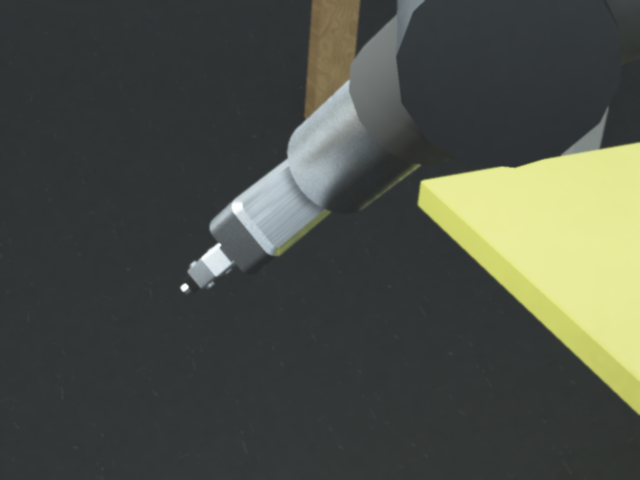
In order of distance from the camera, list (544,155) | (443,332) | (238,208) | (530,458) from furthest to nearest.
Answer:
(443,332), (530,458), (238,208), (544,155)

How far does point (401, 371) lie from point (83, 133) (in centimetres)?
100.3

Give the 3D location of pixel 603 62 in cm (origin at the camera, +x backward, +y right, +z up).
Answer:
(-45.2, 11.1, 6.9)

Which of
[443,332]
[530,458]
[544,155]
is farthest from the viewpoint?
[443,332]

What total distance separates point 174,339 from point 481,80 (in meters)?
1.465

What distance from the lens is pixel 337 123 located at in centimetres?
55.5

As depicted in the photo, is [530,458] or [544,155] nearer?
[544,155]

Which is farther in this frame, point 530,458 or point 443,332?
point 443,332

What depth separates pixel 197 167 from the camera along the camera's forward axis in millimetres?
2387

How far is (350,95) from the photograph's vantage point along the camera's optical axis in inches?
21.02

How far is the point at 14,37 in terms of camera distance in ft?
9.551

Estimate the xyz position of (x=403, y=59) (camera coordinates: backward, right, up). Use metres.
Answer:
(-0.457, 0.033, 0.071)

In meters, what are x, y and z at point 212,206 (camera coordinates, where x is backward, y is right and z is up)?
(-2.253, -0.209, 0.065)

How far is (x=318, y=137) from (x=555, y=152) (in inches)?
5.41

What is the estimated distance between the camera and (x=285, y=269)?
81.82 inches

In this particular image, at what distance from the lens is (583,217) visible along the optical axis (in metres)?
1.080

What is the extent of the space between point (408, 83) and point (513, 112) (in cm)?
4.4

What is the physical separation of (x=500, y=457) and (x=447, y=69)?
130.4 cm

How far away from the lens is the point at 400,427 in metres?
1.728

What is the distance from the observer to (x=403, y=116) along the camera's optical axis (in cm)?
51.3

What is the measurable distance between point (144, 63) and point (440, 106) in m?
2.439

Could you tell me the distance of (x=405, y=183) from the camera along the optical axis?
2390 mm
